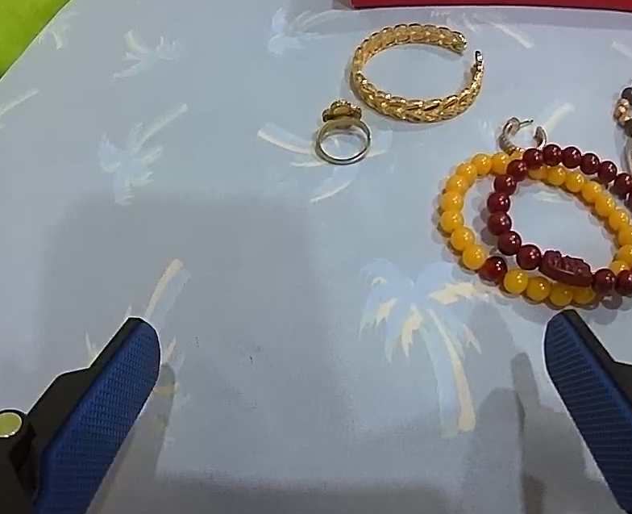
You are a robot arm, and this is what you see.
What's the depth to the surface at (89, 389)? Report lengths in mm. roughly 89 mm
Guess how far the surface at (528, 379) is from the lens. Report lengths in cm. roughly 12.6 cm
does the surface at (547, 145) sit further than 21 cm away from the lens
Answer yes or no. no
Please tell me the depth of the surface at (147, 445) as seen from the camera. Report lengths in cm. roughly 12.8 cm
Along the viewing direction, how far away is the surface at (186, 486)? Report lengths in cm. roughly 12.1 cm
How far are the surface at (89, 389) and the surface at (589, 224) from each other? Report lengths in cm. roughly 15.2 cm
